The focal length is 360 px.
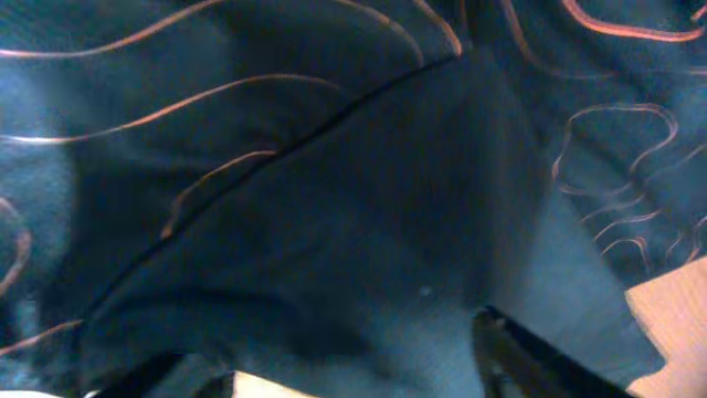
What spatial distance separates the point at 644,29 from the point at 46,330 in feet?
0.65

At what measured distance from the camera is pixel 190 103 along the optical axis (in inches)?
2.98

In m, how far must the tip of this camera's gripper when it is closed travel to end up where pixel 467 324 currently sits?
0.06

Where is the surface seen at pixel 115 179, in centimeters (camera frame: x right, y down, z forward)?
(-5.1, -0.4, 7.5)

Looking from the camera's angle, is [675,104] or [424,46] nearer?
[424,46]

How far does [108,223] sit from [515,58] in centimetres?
11.7

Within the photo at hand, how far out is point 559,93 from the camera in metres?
0.12

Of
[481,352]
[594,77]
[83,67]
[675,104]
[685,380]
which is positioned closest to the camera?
[83,67]

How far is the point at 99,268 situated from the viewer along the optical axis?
0.08m

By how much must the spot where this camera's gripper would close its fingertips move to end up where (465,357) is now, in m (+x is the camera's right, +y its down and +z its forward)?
(0.045, 0.029, 0.047)

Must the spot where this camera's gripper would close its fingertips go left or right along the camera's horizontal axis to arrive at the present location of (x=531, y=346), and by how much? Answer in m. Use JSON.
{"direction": "right", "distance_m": 0.036}

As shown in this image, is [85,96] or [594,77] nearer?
[85,96]

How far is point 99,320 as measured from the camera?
85mm

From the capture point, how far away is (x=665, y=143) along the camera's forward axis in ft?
0.50

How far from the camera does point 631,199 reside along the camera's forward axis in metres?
0.16

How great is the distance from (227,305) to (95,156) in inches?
1.92

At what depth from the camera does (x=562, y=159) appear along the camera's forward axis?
0.13m

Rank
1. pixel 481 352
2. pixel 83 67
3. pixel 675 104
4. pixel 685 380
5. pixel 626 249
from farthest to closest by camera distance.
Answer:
pixel 685 380, pixel 626 249, pixel 675 104, pixel 481 352, pixel 83 67

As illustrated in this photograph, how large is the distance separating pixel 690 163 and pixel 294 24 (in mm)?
192

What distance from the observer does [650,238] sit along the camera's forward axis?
0.573ft

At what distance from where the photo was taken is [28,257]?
0.07 meters

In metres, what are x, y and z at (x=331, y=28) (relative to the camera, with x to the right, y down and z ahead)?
(-0.006, -0.040, 0.084)

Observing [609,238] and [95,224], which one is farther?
[609,238]

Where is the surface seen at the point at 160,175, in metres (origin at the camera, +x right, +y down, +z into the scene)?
(-0.044, -0.006, 0.080)

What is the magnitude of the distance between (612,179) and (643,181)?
2.3 cm

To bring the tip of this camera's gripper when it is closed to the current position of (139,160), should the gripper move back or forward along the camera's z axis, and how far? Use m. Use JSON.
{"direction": "back", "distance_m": 0.019}

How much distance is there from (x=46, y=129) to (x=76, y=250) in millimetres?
27
